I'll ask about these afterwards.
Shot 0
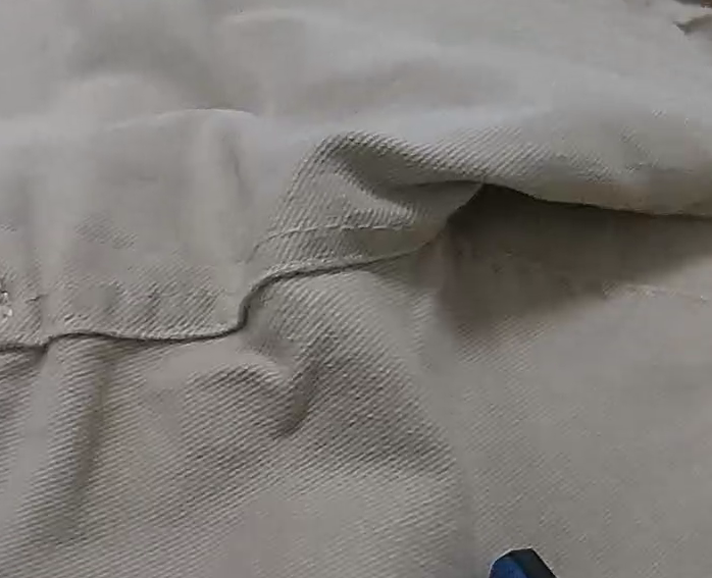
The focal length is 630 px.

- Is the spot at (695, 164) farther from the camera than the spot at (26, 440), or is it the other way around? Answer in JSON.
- {"estimate": "spot at (695, 164)"}
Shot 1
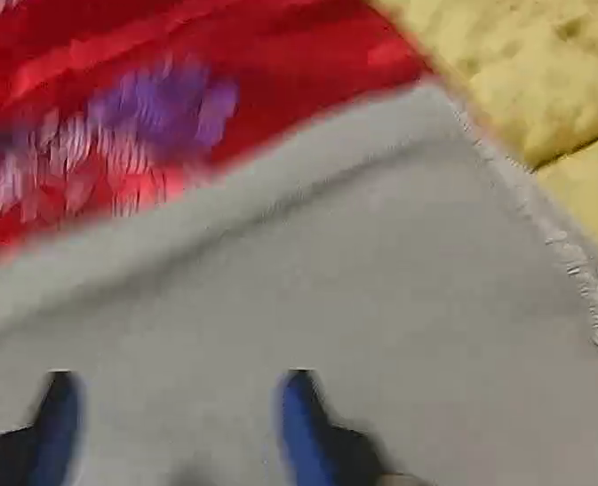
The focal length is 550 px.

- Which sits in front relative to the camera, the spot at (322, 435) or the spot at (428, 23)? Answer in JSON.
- {"estimate": "spot at (322, 435)"}
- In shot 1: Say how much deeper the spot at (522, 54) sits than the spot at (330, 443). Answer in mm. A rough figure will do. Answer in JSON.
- {"estimate_mm": 83}
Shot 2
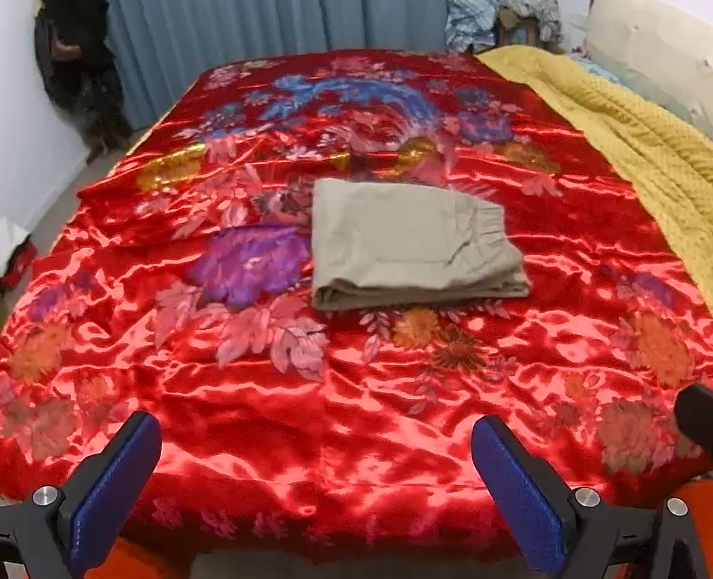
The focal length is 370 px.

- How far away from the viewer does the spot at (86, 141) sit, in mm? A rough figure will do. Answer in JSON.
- {"estimate_mm": 1868}
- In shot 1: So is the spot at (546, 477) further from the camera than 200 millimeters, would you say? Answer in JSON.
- {"estimate": false}
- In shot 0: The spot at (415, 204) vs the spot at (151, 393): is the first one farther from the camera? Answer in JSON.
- {"estimate": true}
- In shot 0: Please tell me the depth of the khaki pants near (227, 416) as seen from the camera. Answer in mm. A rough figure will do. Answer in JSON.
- {"estimate_mm": 93}
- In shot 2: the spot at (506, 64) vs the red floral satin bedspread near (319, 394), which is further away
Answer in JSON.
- {"estimate": "spot at (506, 64)"}
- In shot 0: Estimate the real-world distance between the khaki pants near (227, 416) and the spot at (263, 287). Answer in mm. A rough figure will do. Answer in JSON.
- {"estimate_mm": 25}
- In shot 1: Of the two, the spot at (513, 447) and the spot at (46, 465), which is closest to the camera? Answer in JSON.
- {"estimate": "spot at (46, 465)"}
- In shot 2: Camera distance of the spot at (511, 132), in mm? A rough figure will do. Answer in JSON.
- {"estimate_mm": 778}
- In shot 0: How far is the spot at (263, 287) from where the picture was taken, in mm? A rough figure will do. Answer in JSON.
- {"estimate_mm": 108}
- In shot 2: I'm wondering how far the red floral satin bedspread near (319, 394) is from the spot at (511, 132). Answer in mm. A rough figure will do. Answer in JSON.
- {"estimate_mm": 755}
